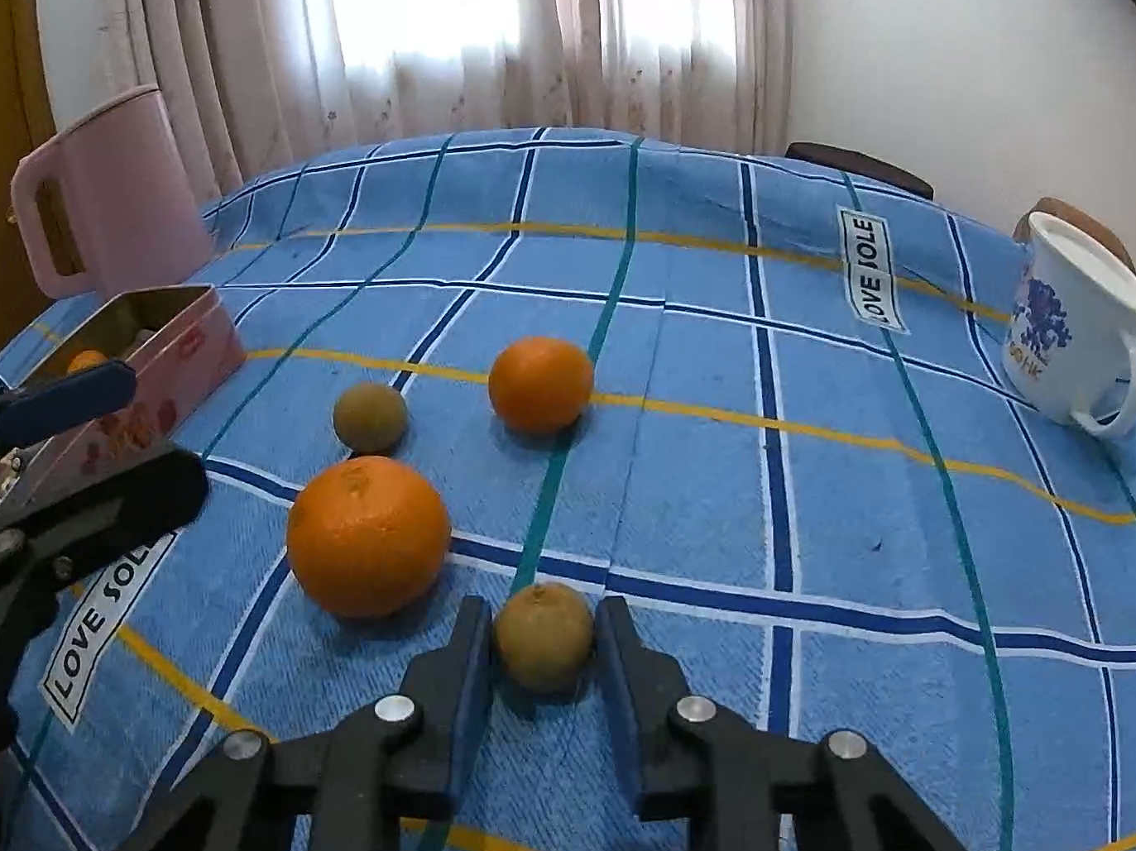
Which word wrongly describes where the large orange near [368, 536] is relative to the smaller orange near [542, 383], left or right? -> Right
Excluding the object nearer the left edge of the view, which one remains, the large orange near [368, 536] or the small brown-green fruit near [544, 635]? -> The small brown-green fruit
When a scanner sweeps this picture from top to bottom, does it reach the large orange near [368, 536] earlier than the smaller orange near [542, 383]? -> No
